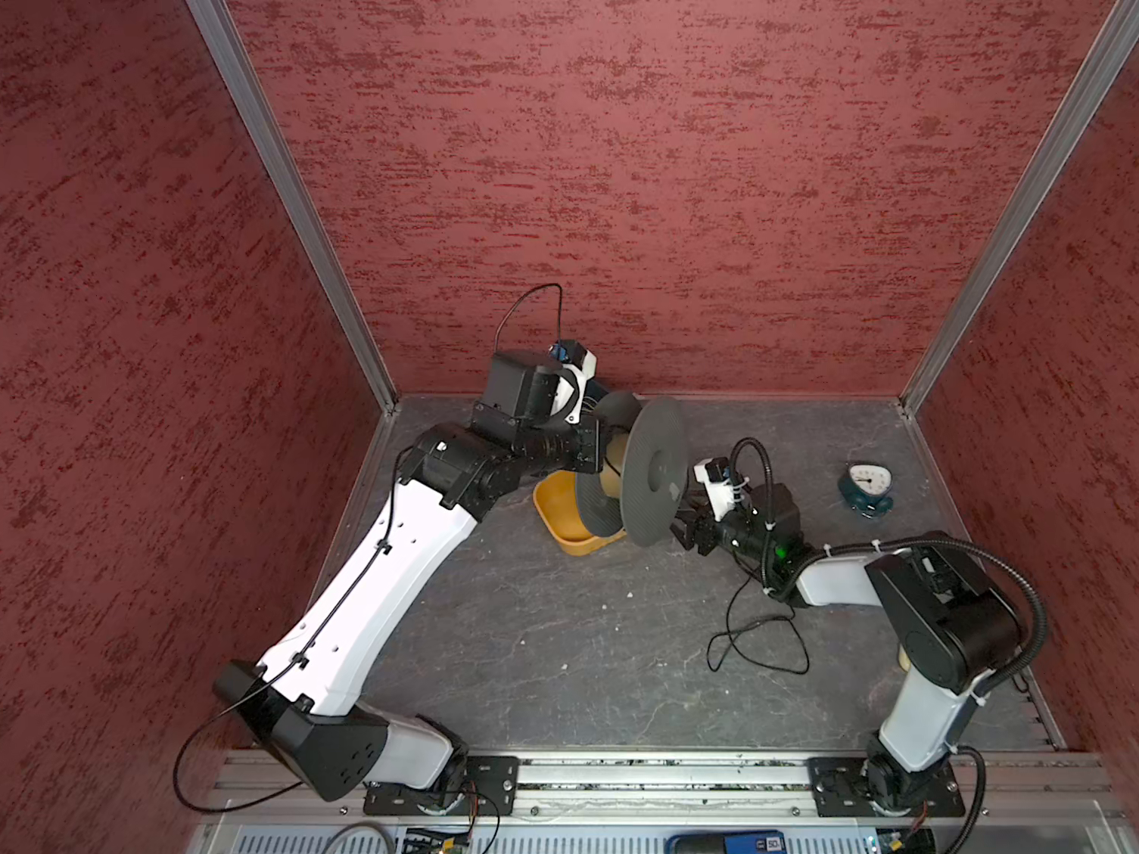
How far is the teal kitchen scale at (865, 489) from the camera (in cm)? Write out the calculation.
Opposite edges: (865, 461), (865, 517)
Real size ≈ 10.9 cm
Apparent size = 517 - 461 = 56 px
Focal length ≈ 550 px
Depth = focal length × real size / apparent size = 550 × 10.9 / 56 = 107.1 cm
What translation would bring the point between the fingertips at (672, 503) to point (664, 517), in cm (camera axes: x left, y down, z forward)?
1.5, 2.1, -3.0
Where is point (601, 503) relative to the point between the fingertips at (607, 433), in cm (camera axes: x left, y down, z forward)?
0.8, 9.2, 0.6
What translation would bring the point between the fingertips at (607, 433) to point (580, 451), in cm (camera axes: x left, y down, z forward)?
2.7, 2.4, -9.5
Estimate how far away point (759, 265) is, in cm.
100.5
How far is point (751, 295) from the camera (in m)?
1.055
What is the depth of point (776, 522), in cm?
73.2
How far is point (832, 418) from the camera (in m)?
1.217
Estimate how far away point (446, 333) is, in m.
1.138
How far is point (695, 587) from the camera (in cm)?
95.6
